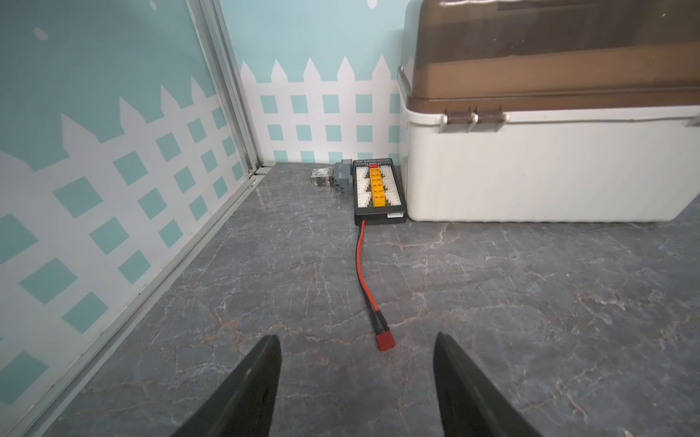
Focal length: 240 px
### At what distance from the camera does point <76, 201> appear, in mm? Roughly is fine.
244

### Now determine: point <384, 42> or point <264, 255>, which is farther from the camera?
point <384, 42>

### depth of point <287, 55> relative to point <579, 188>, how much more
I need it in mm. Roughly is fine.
146

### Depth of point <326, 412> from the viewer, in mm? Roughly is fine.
170

